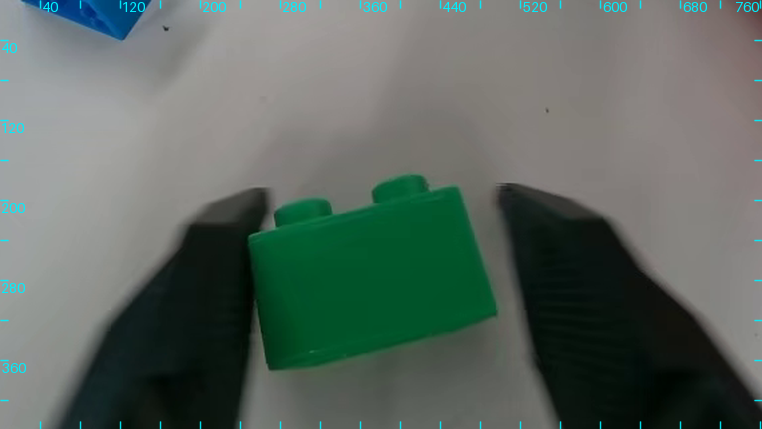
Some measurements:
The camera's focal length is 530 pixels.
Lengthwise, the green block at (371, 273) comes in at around 0.04 meters.
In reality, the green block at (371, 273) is 0.02 meters wide.
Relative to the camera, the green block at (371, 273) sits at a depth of 0.08 meters.
